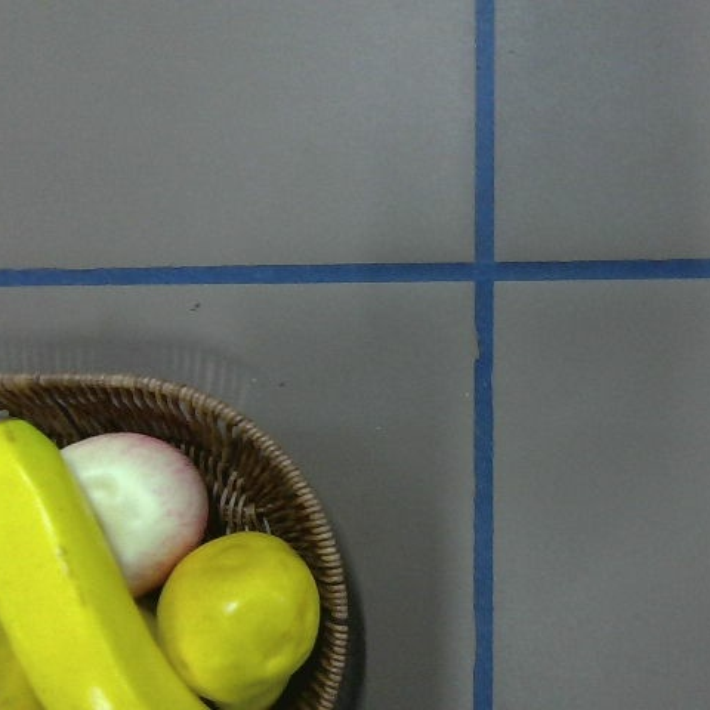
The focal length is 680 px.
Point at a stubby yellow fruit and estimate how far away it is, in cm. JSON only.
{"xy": [238, 602], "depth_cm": 29.0}
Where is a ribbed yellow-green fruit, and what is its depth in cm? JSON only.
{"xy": [88, 651], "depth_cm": 25.3}
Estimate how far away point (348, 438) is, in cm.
36.7
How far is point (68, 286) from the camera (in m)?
0.388
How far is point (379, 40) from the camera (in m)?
0.371
